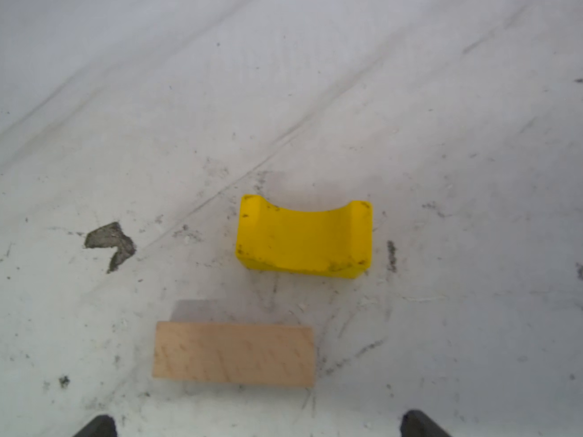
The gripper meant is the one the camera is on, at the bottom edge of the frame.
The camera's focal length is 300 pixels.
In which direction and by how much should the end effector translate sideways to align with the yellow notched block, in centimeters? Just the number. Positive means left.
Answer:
-3.2
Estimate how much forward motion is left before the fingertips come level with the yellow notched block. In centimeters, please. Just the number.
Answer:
7.0
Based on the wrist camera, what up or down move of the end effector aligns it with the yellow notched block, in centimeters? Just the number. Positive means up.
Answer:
2.8
